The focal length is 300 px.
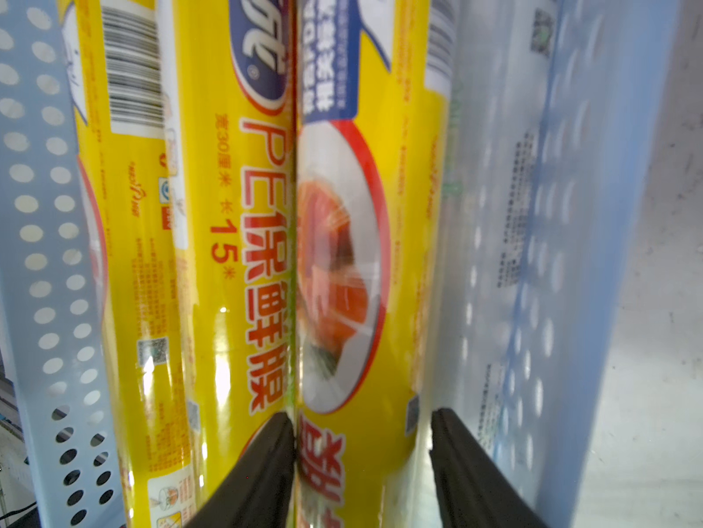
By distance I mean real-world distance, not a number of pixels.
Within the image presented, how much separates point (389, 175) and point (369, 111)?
1.4 cm

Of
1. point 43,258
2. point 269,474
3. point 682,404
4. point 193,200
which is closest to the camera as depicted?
point 269,474

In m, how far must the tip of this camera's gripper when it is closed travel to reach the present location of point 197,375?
0.06

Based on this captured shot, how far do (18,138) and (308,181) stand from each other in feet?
0.65

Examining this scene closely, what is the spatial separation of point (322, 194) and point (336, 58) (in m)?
0.03

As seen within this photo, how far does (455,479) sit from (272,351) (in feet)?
0.23

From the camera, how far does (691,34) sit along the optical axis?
0.09 m

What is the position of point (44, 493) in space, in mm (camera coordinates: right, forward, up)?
(-194, 196, -135)

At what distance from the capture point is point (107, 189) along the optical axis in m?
0.11

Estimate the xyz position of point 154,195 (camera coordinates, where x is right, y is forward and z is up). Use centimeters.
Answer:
(-7.6, 11.7, 2.5)

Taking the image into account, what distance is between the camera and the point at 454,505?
0.07 m

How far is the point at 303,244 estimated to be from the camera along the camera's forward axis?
0.08 meters

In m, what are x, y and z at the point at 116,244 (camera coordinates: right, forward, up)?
(-0.091, 0.118, 0.007)

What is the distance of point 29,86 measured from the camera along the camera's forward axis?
0.17 metres

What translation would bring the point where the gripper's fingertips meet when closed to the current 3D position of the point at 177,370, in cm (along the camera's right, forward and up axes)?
(-8.1, 3.9, 0.5)

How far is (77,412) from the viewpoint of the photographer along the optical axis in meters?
0.20

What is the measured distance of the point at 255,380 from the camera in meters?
0.11

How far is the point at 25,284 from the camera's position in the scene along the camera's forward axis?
0.580ft

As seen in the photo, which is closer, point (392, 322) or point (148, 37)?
point (392, 322)

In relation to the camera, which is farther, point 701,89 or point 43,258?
point 43,258

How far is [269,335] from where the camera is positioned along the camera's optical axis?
0.11m

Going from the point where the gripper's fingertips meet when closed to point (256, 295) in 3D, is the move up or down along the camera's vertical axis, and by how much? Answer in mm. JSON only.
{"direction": "up", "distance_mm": 39}

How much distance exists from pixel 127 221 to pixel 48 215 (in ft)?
0.37

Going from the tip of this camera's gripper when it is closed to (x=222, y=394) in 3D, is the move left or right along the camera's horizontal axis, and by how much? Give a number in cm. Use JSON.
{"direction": "left", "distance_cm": 5.0}

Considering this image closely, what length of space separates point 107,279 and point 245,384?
0.230 feet

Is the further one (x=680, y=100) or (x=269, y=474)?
(x=680, y=100)

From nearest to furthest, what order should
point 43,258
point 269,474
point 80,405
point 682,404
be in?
point 269,474 → point 682,404 → point 43,258 → point 80,405
